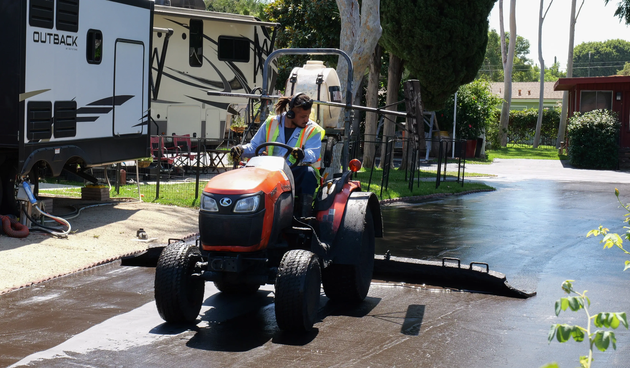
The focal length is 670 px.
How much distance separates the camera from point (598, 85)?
31719 mm

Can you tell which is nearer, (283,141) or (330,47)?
(283,141)

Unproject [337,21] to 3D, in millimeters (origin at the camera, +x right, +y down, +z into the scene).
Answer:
(756, -5507, 22719)

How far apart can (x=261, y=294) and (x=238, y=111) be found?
47.9ft

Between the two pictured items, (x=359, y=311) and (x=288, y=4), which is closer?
(x=359, y=311)

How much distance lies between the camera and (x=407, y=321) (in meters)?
5.80

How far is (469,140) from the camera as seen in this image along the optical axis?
3123 cm

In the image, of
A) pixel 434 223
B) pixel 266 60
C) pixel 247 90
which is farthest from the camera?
pixel 247 90

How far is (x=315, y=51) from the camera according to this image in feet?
26.0

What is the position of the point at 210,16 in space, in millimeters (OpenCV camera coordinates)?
(-2971, -4760, 19125)

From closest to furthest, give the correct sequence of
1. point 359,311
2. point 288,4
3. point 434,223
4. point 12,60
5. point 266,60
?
point 359,311 → point 266,60 → point 12,60 → point 434,223 → point 288,4

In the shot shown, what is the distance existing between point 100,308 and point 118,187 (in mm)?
7579

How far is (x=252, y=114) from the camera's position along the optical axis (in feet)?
28.4

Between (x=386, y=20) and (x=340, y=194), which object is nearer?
(x=340, y=194)

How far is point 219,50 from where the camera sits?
19.7 metres

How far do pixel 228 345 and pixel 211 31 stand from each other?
1568cm

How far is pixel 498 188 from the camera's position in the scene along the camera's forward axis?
1900 centimetres

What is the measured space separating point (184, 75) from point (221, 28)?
185 cm

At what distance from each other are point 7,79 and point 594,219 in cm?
1048

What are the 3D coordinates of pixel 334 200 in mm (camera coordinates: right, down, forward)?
(182, 151, 6336)

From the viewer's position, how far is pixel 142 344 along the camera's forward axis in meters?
5.07

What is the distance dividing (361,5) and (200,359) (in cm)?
1642

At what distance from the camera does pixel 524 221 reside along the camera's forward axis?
1251 centimetres
